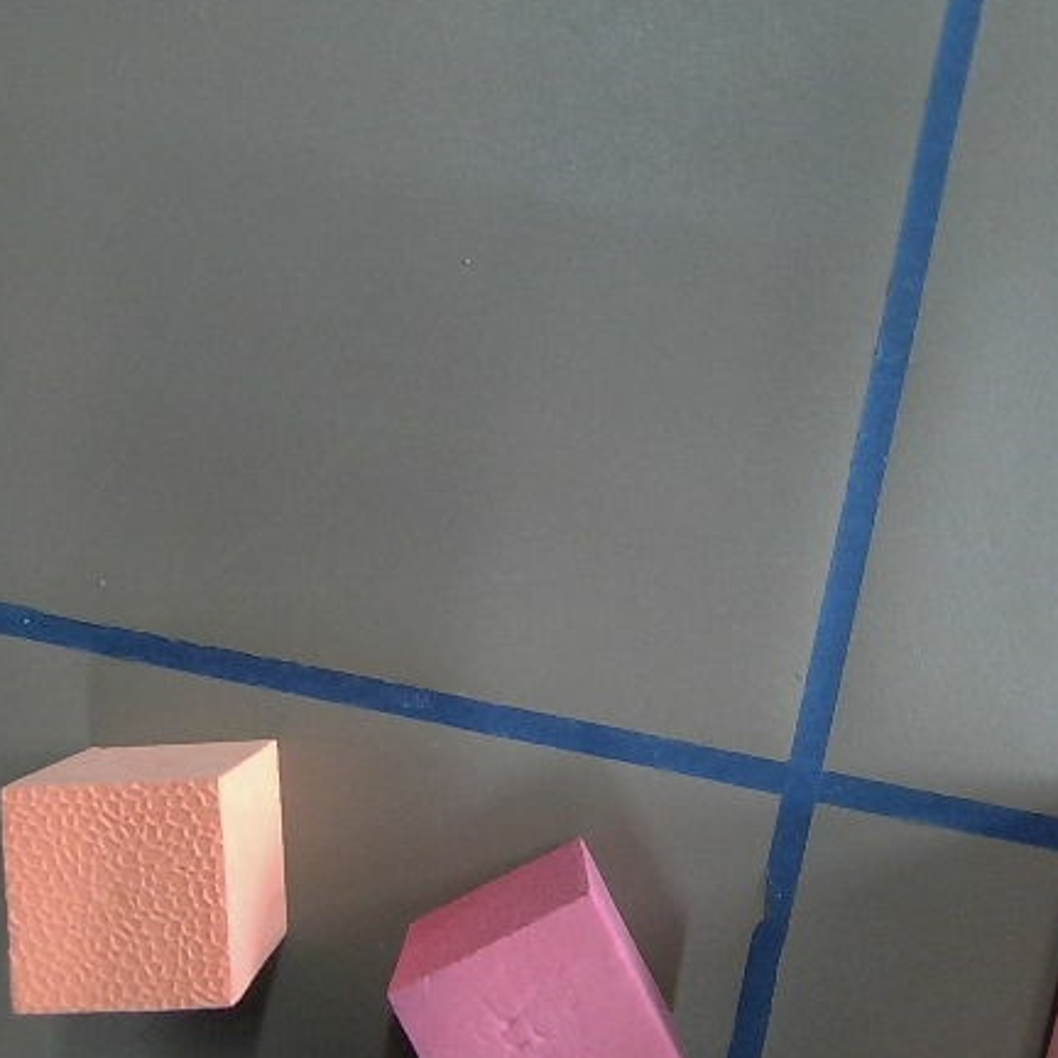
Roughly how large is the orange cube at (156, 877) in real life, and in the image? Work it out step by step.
True size ~ 8.0 cm
Edges: (5, 885), (283, 871)
Size in pixels = sqrt((283 - 5)**2 + (885 - 871)**2) = 278 px
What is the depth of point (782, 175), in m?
0.339
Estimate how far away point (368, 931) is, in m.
0.352
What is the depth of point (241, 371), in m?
0.351
